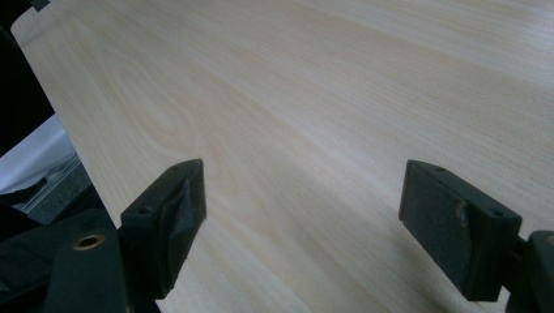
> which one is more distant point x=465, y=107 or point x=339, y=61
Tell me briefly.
Point x=339, y=61, it's more distant.
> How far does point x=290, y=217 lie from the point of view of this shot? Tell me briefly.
137mm from the camera.
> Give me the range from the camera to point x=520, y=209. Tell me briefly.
Around 110mm.
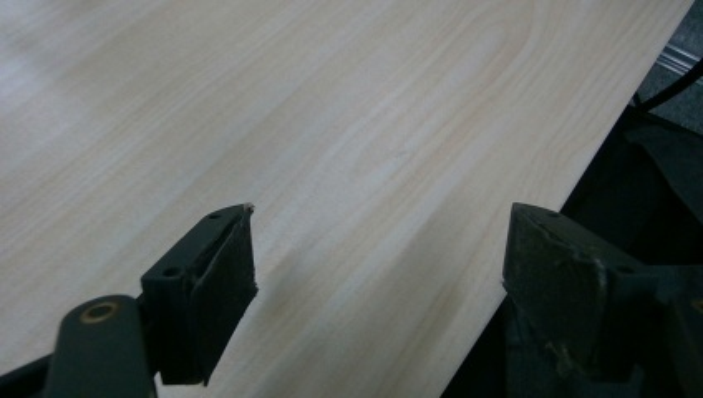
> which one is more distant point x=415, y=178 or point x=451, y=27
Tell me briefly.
Point x=451, y=27, it's more distant.
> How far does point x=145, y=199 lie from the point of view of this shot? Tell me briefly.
128mm from the camera.
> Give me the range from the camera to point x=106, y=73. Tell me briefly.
Around 149mm.
